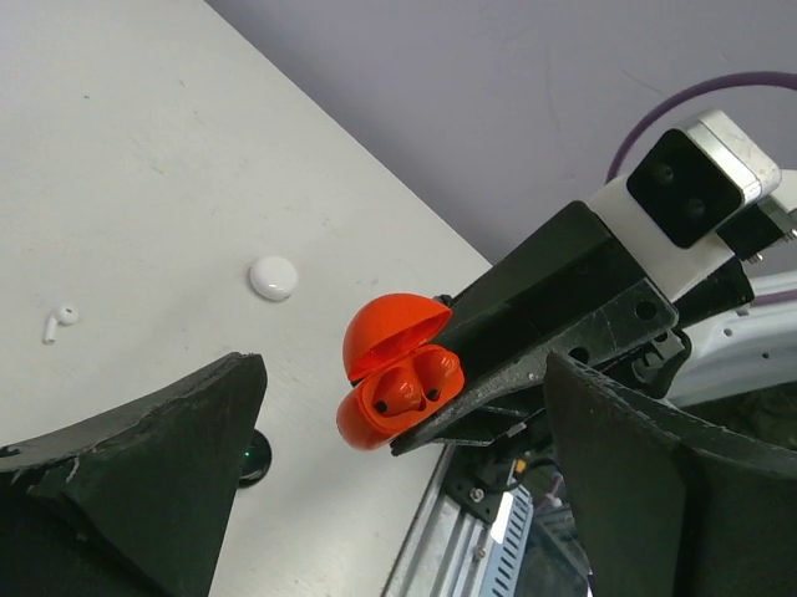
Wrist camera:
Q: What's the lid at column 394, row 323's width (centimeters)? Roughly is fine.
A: Around 2 cm.
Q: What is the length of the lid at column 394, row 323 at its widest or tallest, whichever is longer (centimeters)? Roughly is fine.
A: Around 4 cm.
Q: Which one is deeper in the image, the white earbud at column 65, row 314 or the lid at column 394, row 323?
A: The white earbud.
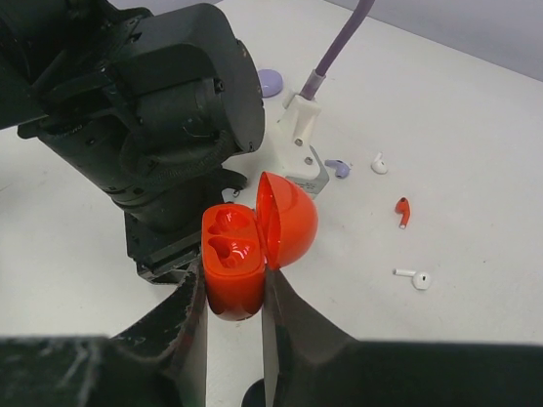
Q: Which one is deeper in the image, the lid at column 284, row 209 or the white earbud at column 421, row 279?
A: The white earbud.
